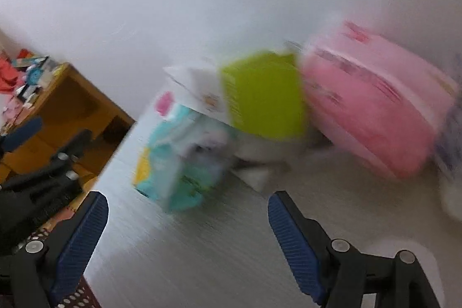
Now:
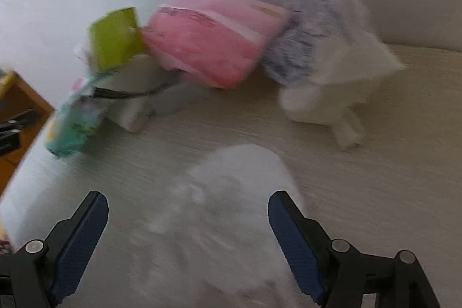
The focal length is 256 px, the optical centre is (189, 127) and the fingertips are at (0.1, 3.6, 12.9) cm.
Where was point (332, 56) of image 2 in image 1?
out of view
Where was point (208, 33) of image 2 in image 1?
[394, 111]
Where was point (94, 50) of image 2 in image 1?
[225, 96]
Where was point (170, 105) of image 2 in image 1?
[311, 171]
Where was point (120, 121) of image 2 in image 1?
[244, 175]
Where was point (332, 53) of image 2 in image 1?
out of view
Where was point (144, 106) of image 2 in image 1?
[278, 165]
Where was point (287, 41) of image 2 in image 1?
[459, 128]
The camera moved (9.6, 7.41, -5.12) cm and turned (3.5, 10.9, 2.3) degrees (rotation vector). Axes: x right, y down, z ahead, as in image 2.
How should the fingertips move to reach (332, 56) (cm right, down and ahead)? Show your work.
Match in image 1: out of view, so can't triangulate
Depth by eye: about 13.4 cm
Right of the camera: about 8.6 cm
Down from the camera: about -4.3 cm
From the fingertips = (right, down, depth) - fingertips = (8.6, -4.3, 13.4) - (0.1, 3.6, 12.9) = (8.5, -7.9, 0.5) cm
Would closing now pinch that exact spot? no
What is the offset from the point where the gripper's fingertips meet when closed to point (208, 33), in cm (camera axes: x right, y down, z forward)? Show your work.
Match in image 1: (394, 111)
Lens distortion: too large to triangulate
Depth by eye: about 20.9 cm
Right of the camera: about 1.6 cm
Down from the camera: about -8.1 cm
From the fingertips = (right, down, depth) - fingertips = (1.6, -8.1, 20.9) - (0.1, 3.6, 12.9) = (1.5, -11.7, 8.0) cm
Would closing now pinch that exact spot? no
